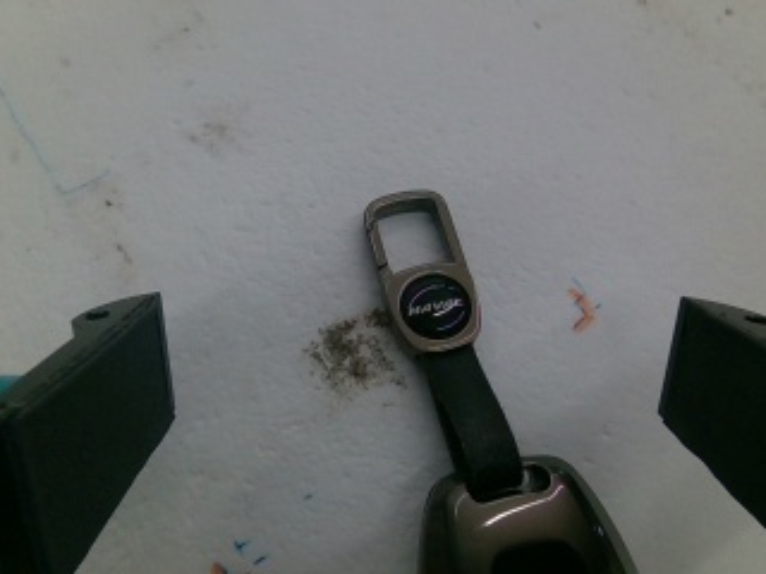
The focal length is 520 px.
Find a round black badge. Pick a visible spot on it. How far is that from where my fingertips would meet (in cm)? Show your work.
Where the fingertips would meet: pixel (408, 321), depth ≈ 11.4 cm
Round black badge: pixel (436, 307), depth ≈ 11.7 cm
Ahead = object depth - fingertip depth = 11.7 - 11.4 = 0.3 cm
Right of the fingertips ≈ 0.7 cm
Down from the fingertips ≈ -0.3 cm
Straight-line distance = √(ahead² + right² + down²) = √(0.3² + 0.7² + (-0.3)²) = 0.8 cm
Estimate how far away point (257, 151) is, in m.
0.14
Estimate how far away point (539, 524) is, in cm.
9.2
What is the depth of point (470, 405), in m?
0.11
